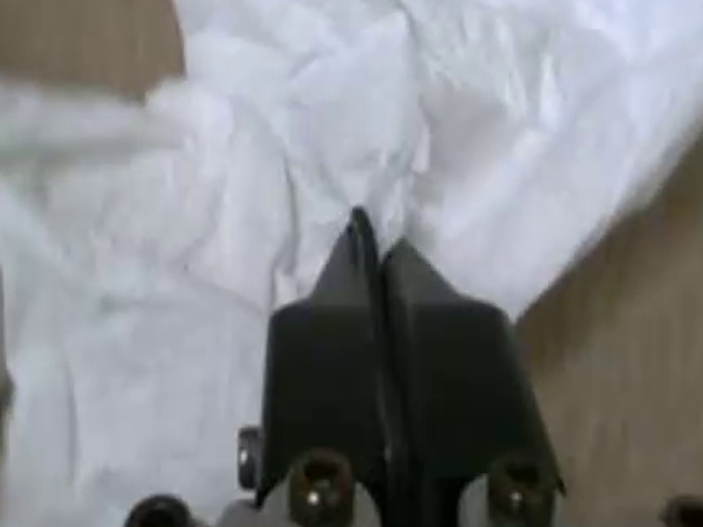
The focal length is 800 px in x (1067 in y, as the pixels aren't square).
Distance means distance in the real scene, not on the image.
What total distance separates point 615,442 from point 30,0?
140 millimetres

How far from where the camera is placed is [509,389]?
0.109 metres

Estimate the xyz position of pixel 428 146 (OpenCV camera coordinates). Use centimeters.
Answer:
(1.4, -1.6, 15.0)

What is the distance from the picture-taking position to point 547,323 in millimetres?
151

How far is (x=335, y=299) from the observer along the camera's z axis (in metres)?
0.125

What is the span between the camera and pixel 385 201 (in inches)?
5.77

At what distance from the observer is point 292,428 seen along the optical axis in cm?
10.4

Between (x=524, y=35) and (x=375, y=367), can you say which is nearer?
(x=375, y=367)

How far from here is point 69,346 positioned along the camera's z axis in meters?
0.145

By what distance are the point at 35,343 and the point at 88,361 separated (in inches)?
0.43

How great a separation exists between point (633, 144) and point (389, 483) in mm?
77

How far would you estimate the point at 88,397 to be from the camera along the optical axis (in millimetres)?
142

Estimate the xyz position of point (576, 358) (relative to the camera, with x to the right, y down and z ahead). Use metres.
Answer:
(0.042, 0.013, 0.149)

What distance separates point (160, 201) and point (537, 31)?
0.077 meters

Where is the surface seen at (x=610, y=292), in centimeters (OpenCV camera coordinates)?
(4.9, 0.4, 15.3)

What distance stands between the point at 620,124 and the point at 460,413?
66 mm

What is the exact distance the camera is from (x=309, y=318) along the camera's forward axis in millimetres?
120

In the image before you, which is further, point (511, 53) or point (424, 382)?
point (511, 53)

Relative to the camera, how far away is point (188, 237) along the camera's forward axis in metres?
0.152
